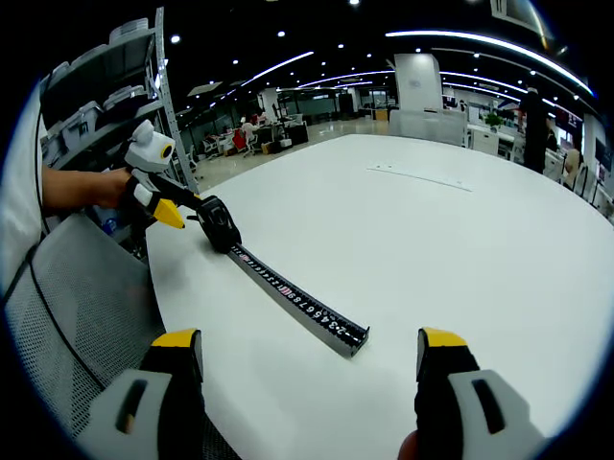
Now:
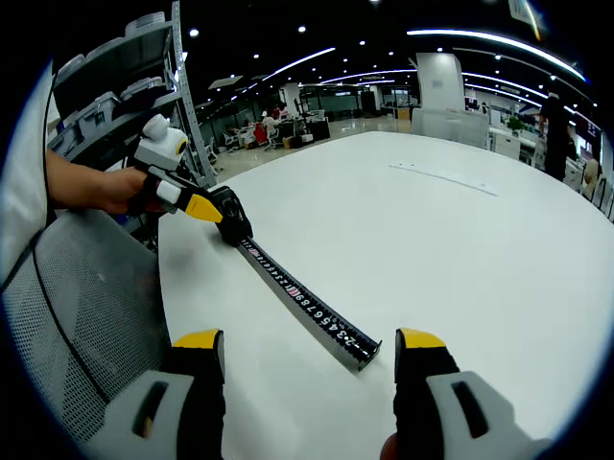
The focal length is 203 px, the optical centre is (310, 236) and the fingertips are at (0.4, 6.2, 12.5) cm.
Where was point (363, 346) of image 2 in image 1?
[353, 334]
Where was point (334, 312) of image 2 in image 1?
[324, 306]
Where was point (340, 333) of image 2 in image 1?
[331, 323]
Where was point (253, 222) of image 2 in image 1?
[240, 229]
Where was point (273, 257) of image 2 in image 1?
[263, 261]
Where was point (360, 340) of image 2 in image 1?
[350, 328]
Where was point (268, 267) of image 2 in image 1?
[259, 271]
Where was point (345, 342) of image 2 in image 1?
[337, 331]
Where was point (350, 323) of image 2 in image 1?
[340, 314]
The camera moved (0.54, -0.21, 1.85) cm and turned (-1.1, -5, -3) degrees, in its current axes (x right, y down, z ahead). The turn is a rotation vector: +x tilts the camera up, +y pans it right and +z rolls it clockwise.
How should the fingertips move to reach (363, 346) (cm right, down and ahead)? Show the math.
Match in image 1: (353, 334)
Lens distortion: too large to triangulate
Estimated depth ~ 13.6 cm
Right of the camera ~ 4.1 cm
Down from the camera ~ 8.5 cm
Offset = (right, down, depth) - fingertips = (4.1, 8.5, 13.6) - (0.4, 6.2, 12.5) = (3.7, 2.3, 1.1) cm
Is that point where the fingertips would close? no
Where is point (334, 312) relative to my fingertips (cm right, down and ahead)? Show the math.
Match in image 1: (324, 306)
Lens distortion: small
With the camera's turn undone = (324, 306) rotated by (1.1, 5, 3) degrees = (338, 303)
Disparity in y = 303 - 312 = -9 px, too small to triangulate
Estimated depth ~ 17.2 cm
Right of the camera ~ 2.1 cm
Down from the camera ~ 6.9 cm
Offset = (right, down, depth) - fingertips = (2.1, 6.9, 17.2) - (0.4, 6.2, 12.5) = (1.7, 0.7, 4.7) cm
Is that point where the fingertips would close? no
